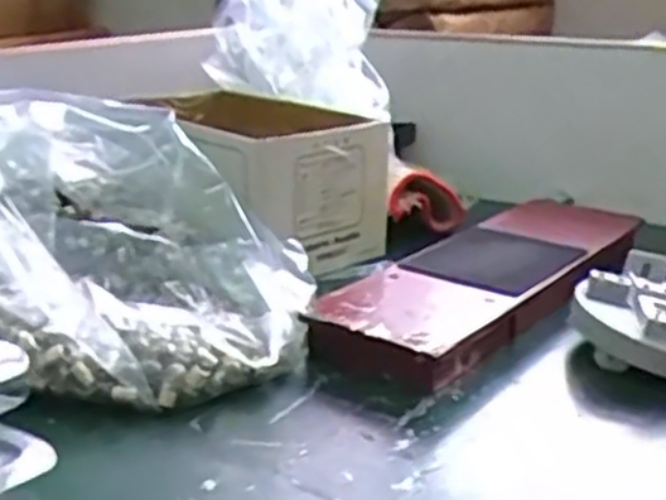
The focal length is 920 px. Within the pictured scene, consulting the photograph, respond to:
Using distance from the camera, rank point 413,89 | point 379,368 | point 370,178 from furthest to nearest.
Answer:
1. point 413,89
2. point 370,178
3. point 379,368

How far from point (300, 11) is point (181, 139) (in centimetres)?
20.4

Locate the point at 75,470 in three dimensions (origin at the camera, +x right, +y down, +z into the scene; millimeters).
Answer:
(-103, 88, 365)

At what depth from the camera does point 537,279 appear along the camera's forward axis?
524mm

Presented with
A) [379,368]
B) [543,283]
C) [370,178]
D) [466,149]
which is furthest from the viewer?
[466,149]

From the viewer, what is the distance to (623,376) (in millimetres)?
472

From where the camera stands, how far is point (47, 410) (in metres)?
0.409

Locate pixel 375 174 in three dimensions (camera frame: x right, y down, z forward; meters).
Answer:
(0.028, -0.050, 0.615)

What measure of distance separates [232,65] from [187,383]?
40.1 centimetres

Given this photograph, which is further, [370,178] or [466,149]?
[466,149]

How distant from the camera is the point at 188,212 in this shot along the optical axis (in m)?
0.549

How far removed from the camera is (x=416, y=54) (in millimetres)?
771

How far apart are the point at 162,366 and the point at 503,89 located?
543 millimetres

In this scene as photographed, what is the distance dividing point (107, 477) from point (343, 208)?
0.912ft

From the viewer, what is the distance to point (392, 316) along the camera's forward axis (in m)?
0.470

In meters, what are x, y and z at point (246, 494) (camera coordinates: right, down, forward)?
(-0.034, 0.095, 0.360)

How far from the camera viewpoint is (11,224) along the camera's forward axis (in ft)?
1.439

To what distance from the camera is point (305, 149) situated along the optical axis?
21.98 inches

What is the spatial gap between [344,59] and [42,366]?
0.403 m

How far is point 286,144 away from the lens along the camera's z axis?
1.813ft

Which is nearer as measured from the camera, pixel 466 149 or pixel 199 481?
pixel 199 481

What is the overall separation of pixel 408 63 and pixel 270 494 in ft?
1.594

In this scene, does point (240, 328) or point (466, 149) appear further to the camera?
point (466, 149)
